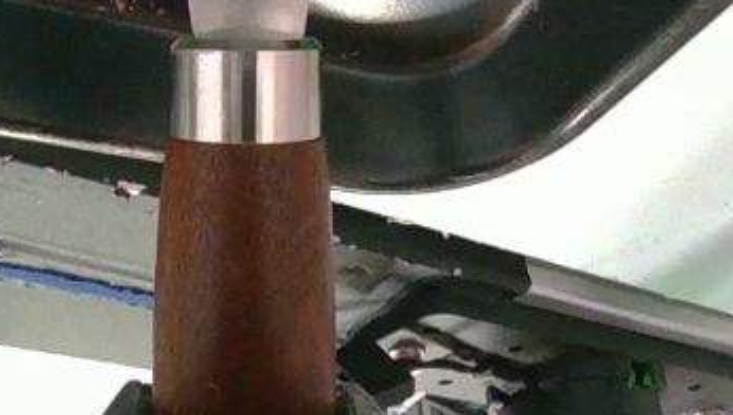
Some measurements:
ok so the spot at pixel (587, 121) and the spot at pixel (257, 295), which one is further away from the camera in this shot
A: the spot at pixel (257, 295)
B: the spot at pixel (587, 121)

B

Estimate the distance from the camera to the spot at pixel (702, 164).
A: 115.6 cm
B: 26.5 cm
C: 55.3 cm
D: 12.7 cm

B

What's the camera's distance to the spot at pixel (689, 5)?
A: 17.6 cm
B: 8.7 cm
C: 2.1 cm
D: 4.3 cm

A

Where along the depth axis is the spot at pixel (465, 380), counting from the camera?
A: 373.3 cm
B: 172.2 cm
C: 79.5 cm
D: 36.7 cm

D

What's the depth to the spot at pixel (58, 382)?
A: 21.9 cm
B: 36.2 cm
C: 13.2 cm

B

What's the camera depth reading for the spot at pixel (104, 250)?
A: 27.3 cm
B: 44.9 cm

A

